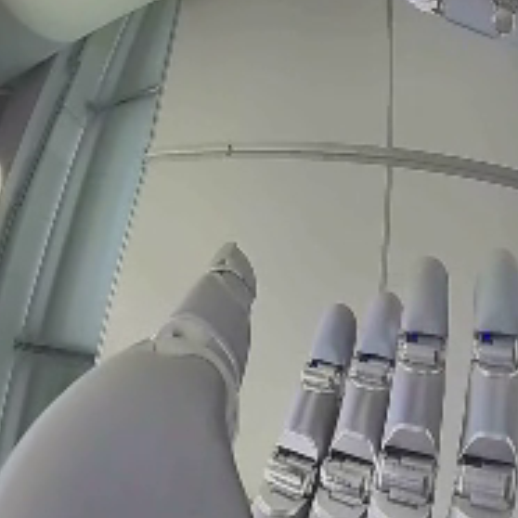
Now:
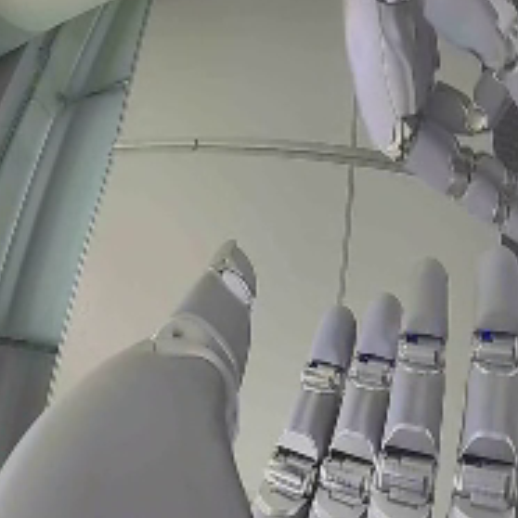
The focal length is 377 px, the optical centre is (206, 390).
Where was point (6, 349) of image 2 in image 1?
[42, 357]
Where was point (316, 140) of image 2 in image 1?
[351, 142]
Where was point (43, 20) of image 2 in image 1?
[70, 31]
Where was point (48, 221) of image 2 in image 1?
[82, 230]
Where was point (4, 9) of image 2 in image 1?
[31, 22]
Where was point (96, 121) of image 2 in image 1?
[126, 129]
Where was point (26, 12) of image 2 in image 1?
[53, 23]
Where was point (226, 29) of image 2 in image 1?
[256, 32]
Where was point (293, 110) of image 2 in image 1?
[327, 111]
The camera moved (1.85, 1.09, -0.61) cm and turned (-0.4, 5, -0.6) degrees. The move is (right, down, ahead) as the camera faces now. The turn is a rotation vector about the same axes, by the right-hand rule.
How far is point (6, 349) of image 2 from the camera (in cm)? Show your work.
In image 1: (42, 357)
Lens distortion: too large to triangulate
Depth by eye ≈ 175.2 cm
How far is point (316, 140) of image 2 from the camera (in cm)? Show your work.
In image 1: (351, 142)
Lens distortion: too large to triangulate
Depth by eye ≈ 102.8 cm
